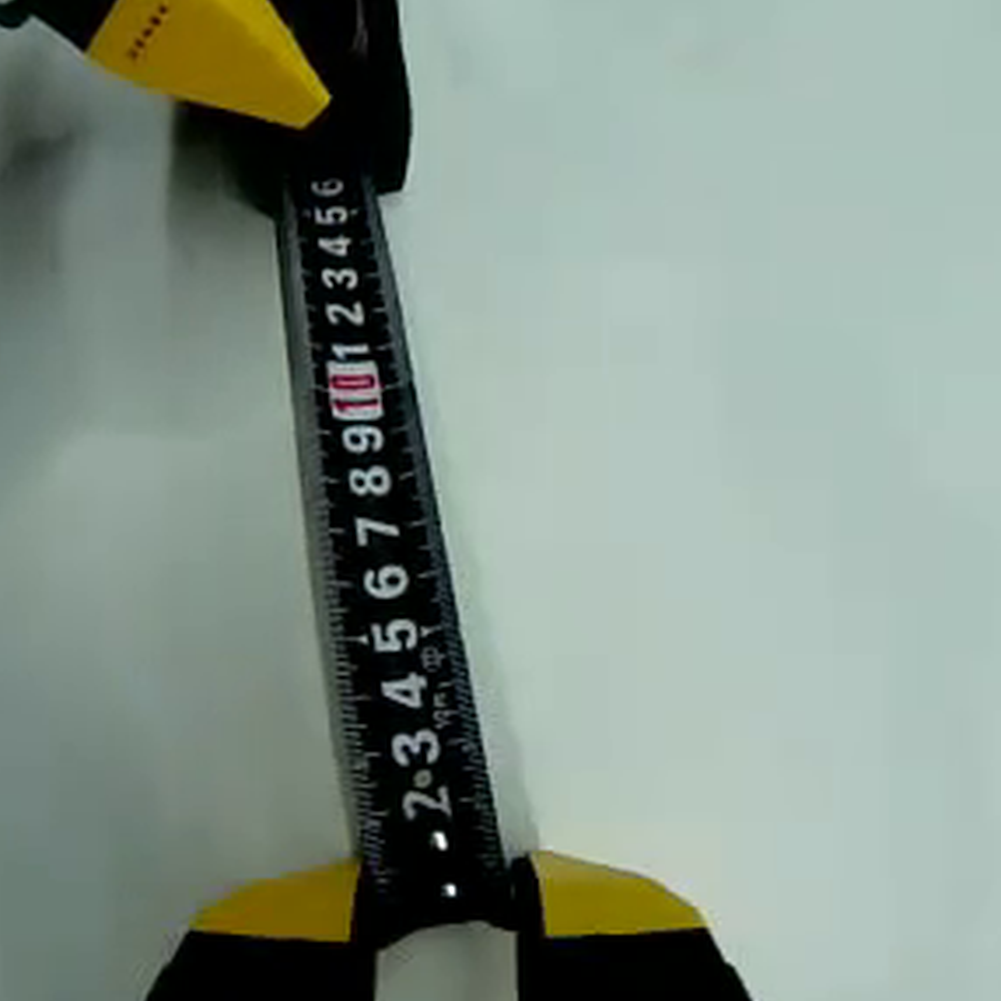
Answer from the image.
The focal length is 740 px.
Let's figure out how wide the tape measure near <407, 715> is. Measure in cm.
2.3 centimetres
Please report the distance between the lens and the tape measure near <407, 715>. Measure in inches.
4.8 inches
